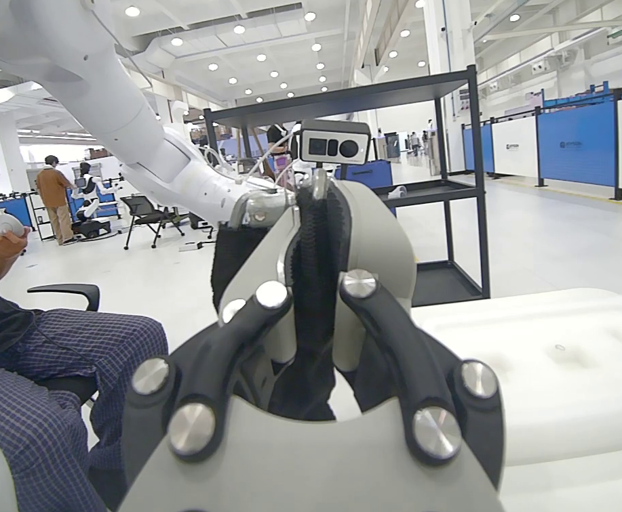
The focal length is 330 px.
| Distance (pixel 595,273, pixel 608,236) (m) | 0.75 |
| lens-to-pixel 608,236 distance (m) | 2.19 |
| pixel 595,273 camera distance (m) | 1.74 |
